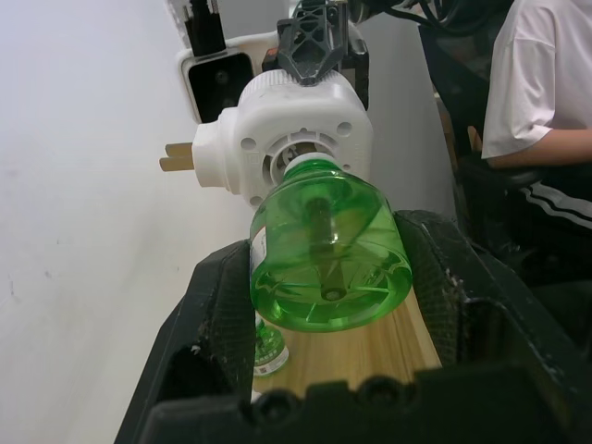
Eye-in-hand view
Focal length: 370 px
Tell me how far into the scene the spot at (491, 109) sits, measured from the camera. around 78.1 cm
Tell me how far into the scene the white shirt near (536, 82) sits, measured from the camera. around 72.1 cm
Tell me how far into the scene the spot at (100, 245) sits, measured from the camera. around 33.5 cm
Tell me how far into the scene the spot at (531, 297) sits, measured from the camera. around 6.5 cm
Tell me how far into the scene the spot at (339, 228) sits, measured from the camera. around 9.1 cm
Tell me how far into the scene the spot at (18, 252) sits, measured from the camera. around 25.8 cm
